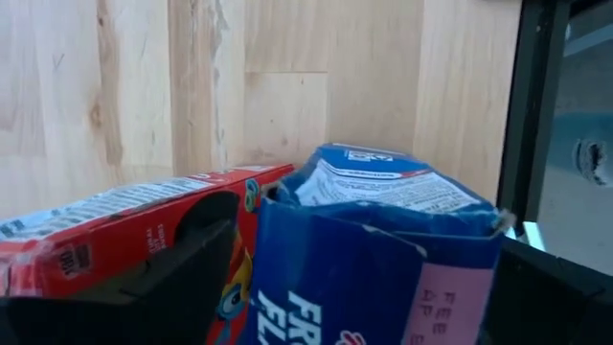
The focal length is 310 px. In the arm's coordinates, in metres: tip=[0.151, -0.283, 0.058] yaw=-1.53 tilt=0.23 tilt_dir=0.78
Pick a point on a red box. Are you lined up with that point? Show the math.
Red box: pixel (106, 225)
Spot straight below the gripper: (345, 189)
Error right in the picture ≈ -0.059 m
Error up in the picture ≈ 0.011 m (as if seen from straight overhead; perspective puts the point's pixel below the landing spot)
Picture right, in the arm's axes = (cos(yaw), sin(yaw)) = (cos(-1.53), sin(-1.53)) = (0.041, -0.999)
Picture up, in the arm's axes = (-sin(yaw), cos(yaw)) = (0.999, 0.041)
Move = error right × picture right + error up × picture up = -0.059 × (0.041, -0.999) + 0.011 × (0.999, 0.041) = (0.009, 0.059) m
Target = tip + move = (0.151, -0.283) + (0.009, 0.059) = (0.160, -0.224) m
Length of the move = √(0.009² + 0.059²) = 0.060 m
Lined up (within 0.02 m)? 0.060 ≥ 0.02, so no
